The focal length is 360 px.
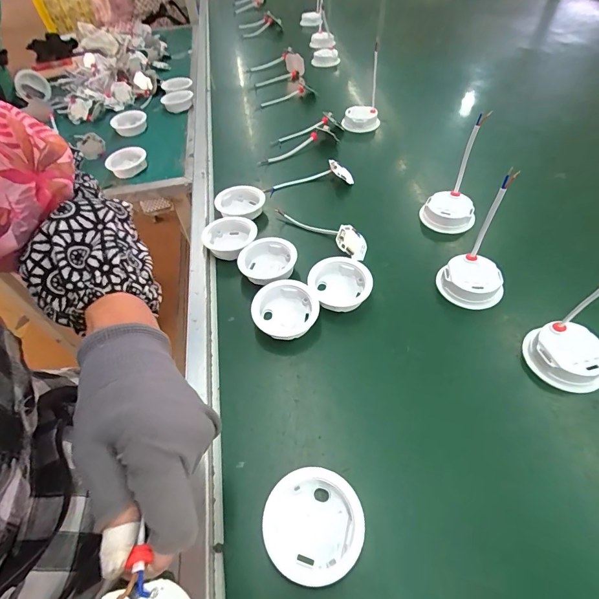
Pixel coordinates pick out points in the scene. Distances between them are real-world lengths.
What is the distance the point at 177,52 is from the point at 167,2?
509mm

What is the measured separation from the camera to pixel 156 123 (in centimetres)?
78.2

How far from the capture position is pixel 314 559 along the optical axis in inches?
10.58

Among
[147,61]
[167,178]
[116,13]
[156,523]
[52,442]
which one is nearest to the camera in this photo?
[156,523]

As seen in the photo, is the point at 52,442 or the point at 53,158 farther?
the point at 52,442

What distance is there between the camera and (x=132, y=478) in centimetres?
18.0

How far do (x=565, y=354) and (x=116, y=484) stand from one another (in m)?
0.387

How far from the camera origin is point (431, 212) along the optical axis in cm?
50.6

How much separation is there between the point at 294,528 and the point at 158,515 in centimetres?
14.6

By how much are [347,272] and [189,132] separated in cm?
51.2

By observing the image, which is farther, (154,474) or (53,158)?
(53,158)

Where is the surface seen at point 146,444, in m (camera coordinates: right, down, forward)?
(-0.075, 0.071, 0.178)

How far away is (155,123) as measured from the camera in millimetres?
784

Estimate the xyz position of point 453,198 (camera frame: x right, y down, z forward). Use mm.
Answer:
(215, -141, 506)

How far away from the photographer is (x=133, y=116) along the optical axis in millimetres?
781

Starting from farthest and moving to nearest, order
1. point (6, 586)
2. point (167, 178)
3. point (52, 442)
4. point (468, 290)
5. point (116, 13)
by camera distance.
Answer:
point (116, 13), point (167, 178), point (468, 290), point (52, 442), point (6, 586)

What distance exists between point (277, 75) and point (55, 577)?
1008mm

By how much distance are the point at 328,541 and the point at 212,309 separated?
0.869ft

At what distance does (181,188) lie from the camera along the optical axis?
2.085 feet

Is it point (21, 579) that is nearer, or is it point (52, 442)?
point (21, 579)

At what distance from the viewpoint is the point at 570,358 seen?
345 millimetres

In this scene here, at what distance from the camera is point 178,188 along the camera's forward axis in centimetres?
63.5

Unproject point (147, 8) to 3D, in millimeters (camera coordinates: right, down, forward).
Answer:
(-533, -1025, 1275)
